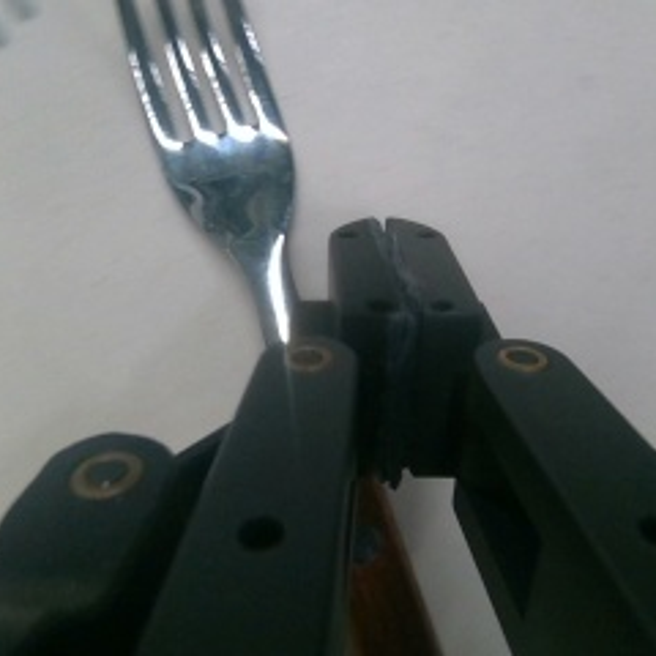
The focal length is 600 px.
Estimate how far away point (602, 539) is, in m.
0.05
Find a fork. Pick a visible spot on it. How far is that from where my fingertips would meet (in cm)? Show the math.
Where the fingertips would meet: pixel (368, 302), depth: about 10.8 cm
Fork: pixel (214, 146), depth: about 11.3 cm
Ahead = object depth - fingertip depth = 11.3 - 10.8 = 0.5 cm
Right of the fingertips: about -2.9 cm
Down from the fingertips: about -3.0 cm
Total distance = sqrt(ahead^2 + right^2 + down^2) = sqrt(0.5^2 + (-2.9)^2 + (-3.0)^2) = 4.2 cm
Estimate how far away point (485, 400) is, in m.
0.08
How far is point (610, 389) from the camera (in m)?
0.11
